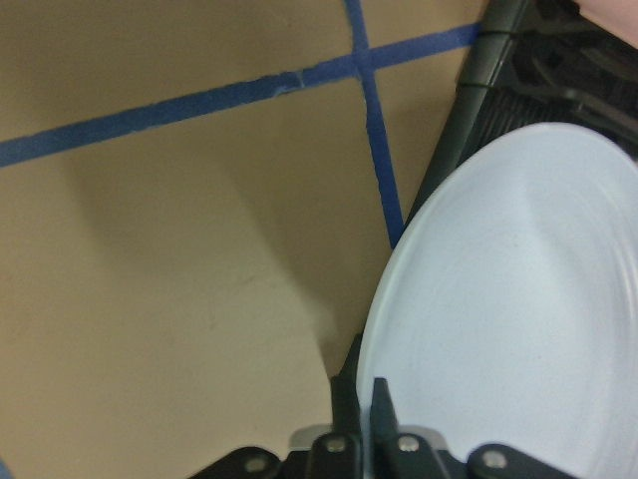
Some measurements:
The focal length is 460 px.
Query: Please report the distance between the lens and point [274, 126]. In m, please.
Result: 0.215 meters.
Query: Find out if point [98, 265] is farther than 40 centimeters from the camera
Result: No.
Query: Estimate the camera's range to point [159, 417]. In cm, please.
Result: 24.0 centimeters.
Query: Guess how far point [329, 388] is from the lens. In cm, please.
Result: 26.4 centimeters.
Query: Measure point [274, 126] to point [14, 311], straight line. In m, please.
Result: 0.144 meters.
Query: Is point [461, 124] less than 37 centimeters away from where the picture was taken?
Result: Yes.
